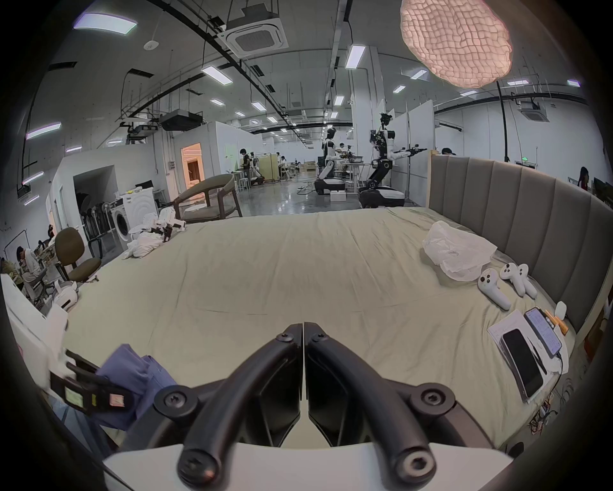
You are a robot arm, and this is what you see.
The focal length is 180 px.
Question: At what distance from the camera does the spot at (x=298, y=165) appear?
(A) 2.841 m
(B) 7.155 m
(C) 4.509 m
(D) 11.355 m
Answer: (B) 7.155 m

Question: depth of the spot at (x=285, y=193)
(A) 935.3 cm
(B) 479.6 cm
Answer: (B) 479.6 cm

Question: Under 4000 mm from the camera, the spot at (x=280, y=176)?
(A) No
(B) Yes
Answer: (A) No

